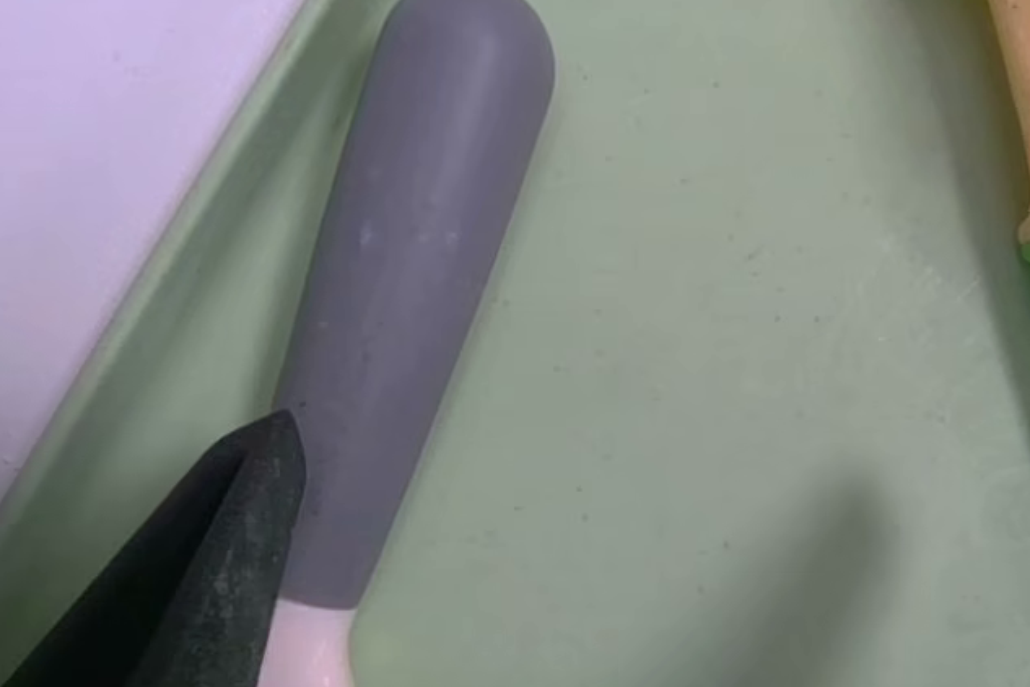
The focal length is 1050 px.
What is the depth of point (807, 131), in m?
0.158
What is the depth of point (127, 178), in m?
0.154
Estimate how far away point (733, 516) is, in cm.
15.8
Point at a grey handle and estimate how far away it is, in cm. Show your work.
Location: (456, 96)
Opposite edges: (311, 262), (472, 315)
Apparent span = √((472 - 311)² + (315 - 262)²) = 169 px
True span ≈ 2.2 cm
Distance from the camera = focal length × true span / apparent span = 1050 × 2.2 / 169 = 13.7 cm
